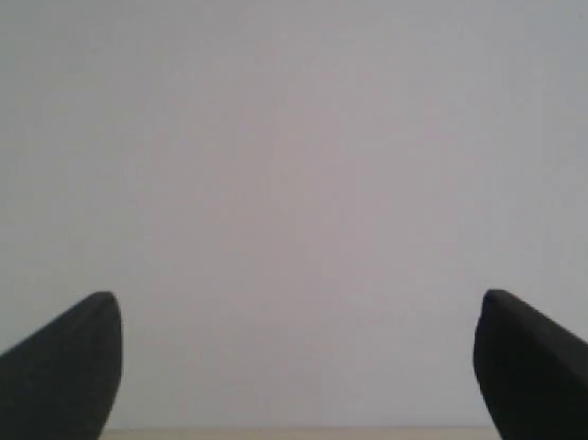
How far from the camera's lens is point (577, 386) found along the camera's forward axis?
0.271 feet

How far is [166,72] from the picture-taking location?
0.592m

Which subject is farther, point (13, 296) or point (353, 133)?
point (13, 296)

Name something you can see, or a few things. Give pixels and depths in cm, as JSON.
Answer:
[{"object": "wall", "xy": [305, 113], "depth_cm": 59.0}]

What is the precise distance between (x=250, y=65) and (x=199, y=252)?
239 millimetres

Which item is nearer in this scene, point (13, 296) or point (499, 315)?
point (499, 315)

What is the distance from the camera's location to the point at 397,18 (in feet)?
1.794

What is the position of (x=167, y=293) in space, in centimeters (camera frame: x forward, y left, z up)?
(68.6, 16.2, -9.4)

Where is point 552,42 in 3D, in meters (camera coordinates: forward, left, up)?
(0.532, -0.268, 0.184)

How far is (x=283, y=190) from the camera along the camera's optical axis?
619 millimetres

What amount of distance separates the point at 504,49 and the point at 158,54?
1.244 ft

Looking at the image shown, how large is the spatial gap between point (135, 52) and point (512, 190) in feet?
1.491

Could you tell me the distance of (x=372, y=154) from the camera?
1.952 ft

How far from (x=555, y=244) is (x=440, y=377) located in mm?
222

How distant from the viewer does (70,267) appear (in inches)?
27.11

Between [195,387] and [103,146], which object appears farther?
[195,387]

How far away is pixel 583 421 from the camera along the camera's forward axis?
0.081 metres

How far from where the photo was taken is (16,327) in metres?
0.728
